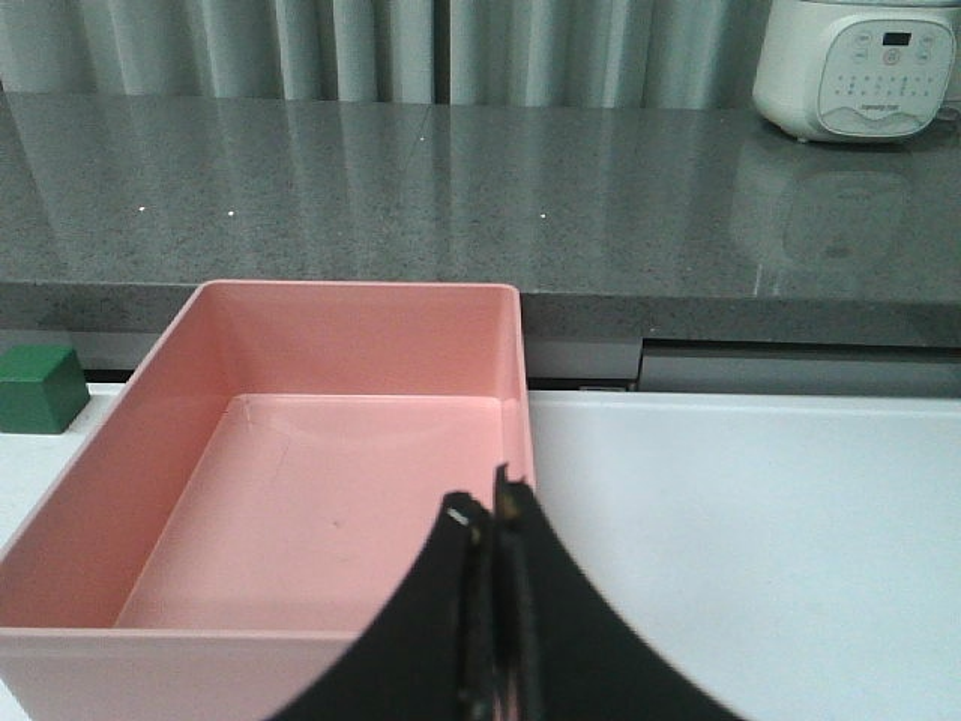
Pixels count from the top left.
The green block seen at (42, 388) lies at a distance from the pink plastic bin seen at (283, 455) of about 18 cm.
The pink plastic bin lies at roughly 54 cm from the camera.
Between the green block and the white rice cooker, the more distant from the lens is the white rice cooker.
